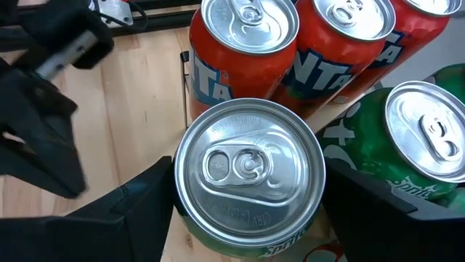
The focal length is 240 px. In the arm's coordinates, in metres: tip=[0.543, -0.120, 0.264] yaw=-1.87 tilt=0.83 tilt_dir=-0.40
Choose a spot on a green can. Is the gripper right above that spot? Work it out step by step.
Green can: at (251, 175)
Where the gripper would land: (253, 169)
Gap right in the image ≈ -0.005 m
Gap up in the image ≈ -0.008 m
Image right, in the arm's axes = (cos(yaw), sin(yaw)) = (cos(-1.87), sin(-1.87)) = (-0.295, -0.956)
Image up, in the arm's axes = (-sin(yaw), cos(yaw)) = (0.956, -0.295)
Move = gap right · image right + gap up · image up = -0.005 · (-0.295, -0.956) + (-0.008) · (0.956, -0.295) = (-0.006, 0.007) m
New position = tip + move = (0.543, -0.120) + (-0.006, 0.007) = (0.537, -0.113) m
Length of the move = √((-0.006)² + 0.007²) = 0.009 m
Lined up (within 0.02 m)? 0.009 < 0.02, so yes
